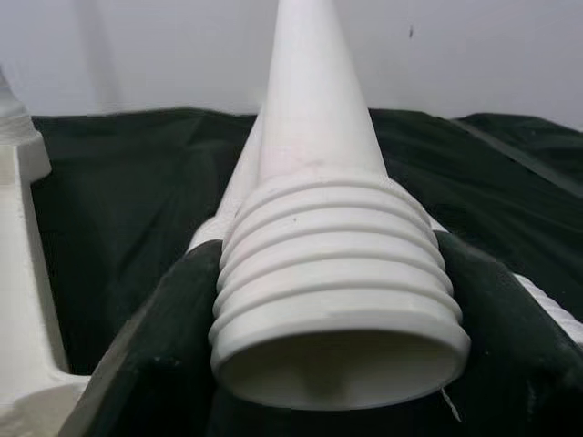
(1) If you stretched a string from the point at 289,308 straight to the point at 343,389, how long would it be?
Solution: 1.3 inches
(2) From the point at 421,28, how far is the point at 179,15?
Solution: 11.4 inches
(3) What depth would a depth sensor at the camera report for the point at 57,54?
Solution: 18.1 inches
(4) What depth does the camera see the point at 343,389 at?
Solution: 3.0 inches
